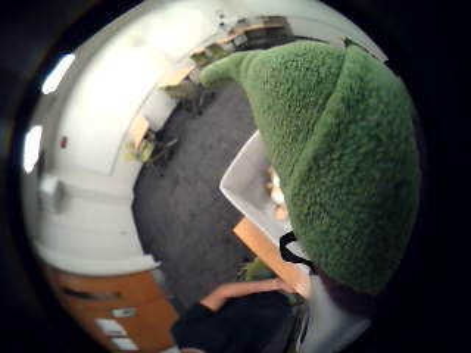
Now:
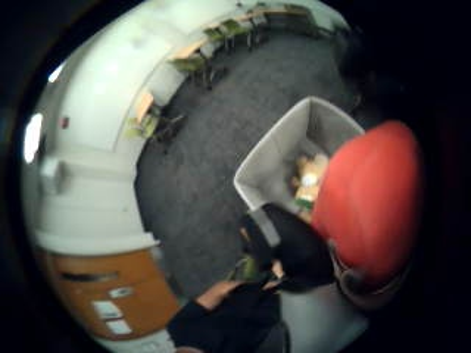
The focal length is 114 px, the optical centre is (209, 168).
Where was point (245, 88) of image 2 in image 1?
[232, 110]
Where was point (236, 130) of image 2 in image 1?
[227, 149]
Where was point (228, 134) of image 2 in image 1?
[221, 154]
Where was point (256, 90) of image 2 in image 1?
[243, 111]
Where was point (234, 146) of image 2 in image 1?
[227, 164]
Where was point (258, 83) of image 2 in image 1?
[244, 104]
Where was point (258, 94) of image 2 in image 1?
[245, 115]
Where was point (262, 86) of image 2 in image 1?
[248, 106]
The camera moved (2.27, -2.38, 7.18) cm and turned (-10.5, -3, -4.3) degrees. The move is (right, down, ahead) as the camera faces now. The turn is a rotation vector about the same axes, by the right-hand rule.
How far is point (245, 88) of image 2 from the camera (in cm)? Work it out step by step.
Match in image 1: (232, 110)
Lens distortion: too large to triangulate
Estimated depth: about 144.9 cm
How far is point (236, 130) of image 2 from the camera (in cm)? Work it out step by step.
Match in image 1: (227, 149)
Lens distortion: small
Without the rotation = (227, 149) rotated by (10.5, 3, 4.3) degrees = (236, 128)
Disparity in y = 128 - 130 = -2 px, too small to triangulate
Estimated depth: about 140.9 cm
